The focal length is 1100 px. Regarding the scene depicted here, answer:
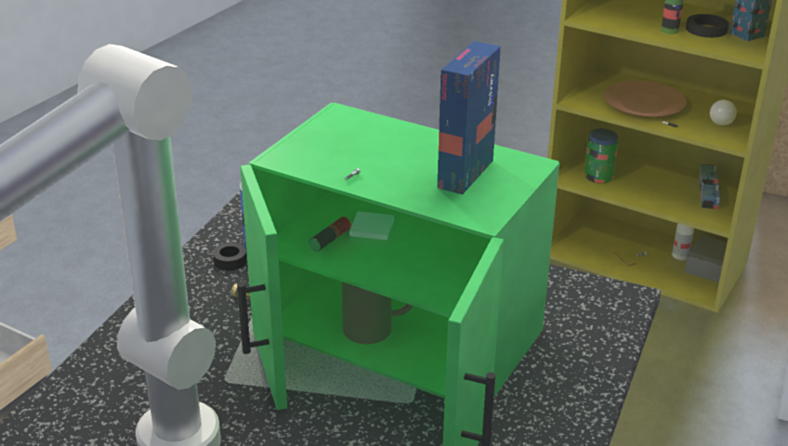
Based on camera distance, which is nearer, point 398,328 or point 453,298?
point 453,298

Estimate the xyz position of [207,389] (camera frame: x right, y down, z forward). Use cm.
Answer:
(-25.4, 22.7, 150.0)

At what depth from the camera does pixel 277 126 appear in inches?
164.92

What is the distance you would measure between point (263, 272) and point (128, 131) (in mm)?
315

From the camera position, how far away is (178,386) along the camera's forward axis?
4.254 ft

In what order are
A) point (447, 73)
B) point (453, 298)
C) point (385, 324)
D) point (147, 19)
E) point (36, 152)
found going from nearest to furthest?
point (36, 152) < point (447, 73) < point (453, 298) < point (385, 324) < point (147, 19)

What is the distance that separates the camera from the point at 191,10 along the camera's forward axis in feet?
16.356

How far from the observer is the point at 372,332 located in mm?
1564

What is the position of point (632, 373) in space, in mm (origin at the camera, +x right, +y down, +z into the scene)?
(335, 212, 1546)

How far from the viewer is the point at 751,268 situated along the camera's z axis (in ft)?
11.197

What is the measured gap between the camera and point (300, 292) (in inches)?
65.86

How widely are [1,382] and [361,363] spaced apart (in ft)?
5.239

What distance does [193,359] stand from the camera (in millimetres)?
1302

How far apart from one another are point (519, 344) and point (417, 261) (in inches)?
7.28

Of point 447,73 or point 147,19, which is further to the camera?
point 147,19

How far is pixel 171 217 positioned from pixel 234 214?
2.203ft

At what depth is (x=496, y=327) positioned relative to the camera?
137.6cm
